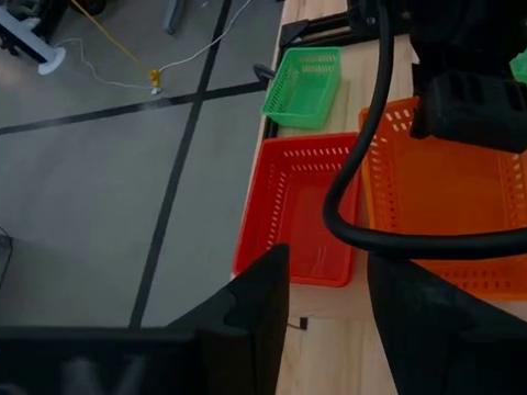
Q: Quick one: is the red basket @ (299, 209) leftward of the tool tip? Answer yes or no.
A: Yes.
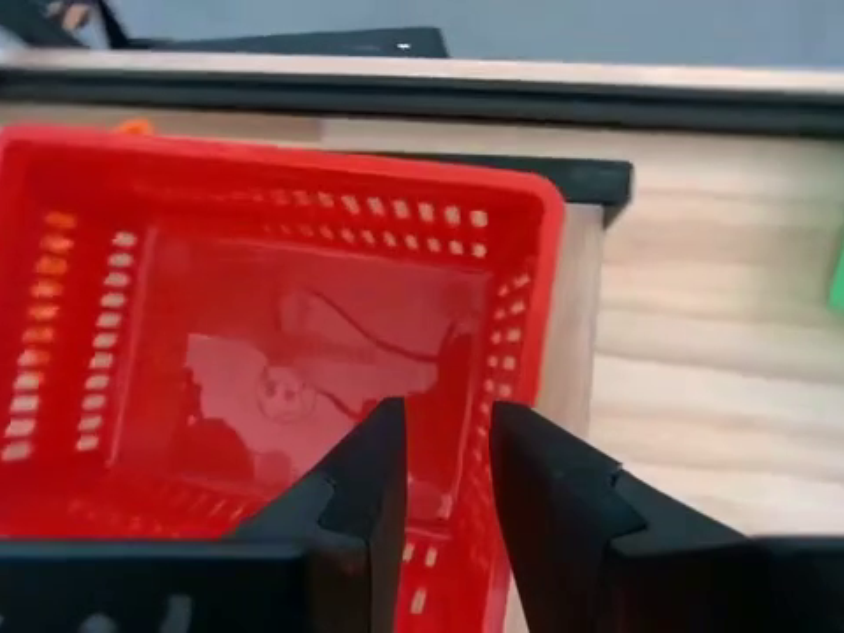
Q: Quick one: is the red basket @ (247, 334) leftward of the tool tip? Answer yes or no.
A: Yes.
